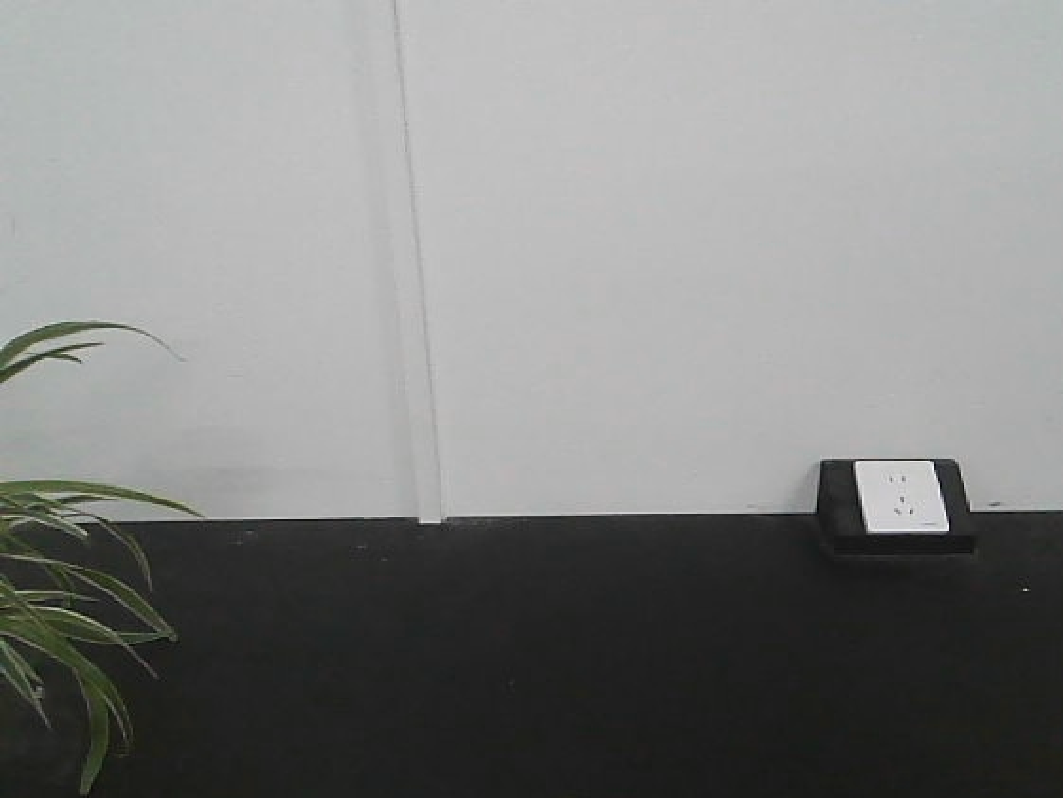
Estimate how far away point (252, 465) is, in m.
1.03
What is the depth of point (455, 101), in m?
0.87
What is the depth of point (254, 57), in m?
0.85
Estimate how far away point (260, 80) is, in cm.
86.3
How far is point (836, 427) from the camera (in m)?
1.01
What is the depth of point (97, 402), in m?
0.99
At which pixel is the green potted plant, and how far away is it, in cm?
(84, 616), 65.8 cm
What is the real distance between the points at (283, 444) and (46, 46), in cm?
42.6
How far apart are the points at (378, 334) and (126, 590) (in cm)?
33.9
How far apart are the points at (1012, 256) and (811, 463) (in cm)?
29.2
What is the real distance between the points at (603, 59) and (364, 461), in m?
0.48
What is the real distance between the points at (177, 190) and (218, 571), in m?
0.38
